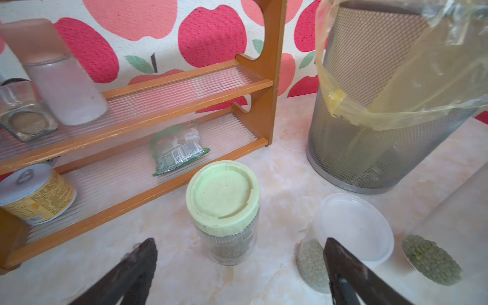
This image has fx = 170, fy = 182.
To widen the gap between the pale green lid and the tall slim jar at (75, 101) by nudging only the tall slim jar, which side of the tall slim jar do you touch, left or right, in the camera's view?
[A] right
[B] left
A

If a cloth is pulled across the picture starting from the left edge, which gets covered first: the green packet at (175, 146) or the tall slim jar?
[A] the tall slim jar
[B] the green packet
A

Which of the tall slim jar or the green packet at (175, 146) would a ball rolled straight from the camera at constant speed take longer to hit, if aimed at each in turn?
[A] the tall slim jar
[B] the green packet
B

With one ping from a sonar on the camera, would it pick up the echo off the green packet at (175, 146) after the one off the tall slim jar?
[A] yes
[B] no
A

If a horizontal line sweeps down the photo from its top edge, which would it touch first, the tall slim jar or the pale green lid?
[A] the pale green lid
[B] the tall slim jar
B

